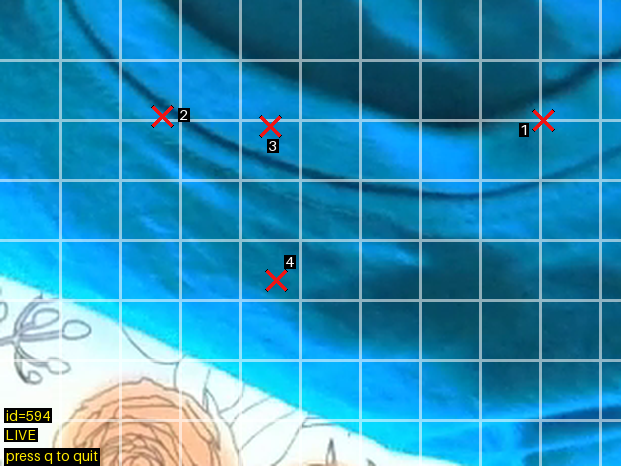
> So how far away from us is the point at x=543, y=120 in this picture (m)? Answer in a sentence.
In camera coordinates, the point at x=543, y=120 has a depth of 0.143 metres.
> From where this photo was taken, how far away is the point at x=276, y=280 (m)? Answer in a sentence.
In this image, the depth of the point at x=276, y=280 is roughly 0.142 metres.
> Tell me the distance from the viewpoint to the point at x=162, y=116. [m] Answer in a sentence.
The point at x=162, y=116 sits 0.138 metres from the camera.
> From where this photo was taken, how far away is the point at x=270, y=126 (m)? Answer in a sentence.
From the viewpoint of this photo, the point at x=270, y=126 is 0.137 metres away.
